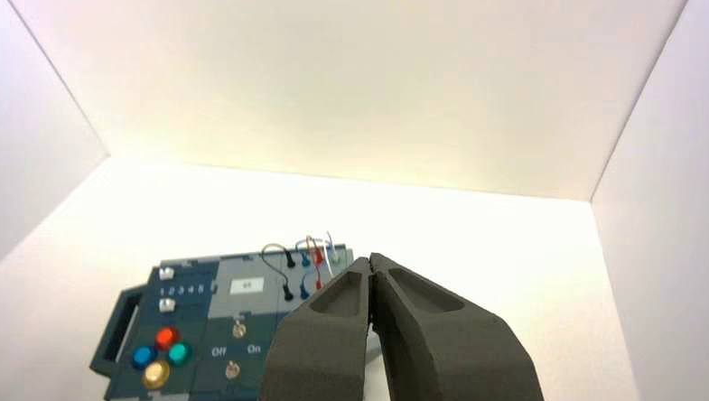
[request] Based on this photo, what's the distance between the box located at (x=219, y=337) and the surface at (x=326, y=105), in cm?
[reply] ~43.9 cm
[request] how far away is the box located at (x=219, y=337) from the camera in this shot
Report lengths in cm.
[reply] ~50.8 cm
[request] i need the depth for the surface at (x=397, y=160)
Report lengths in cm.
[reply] ~77.0 cm
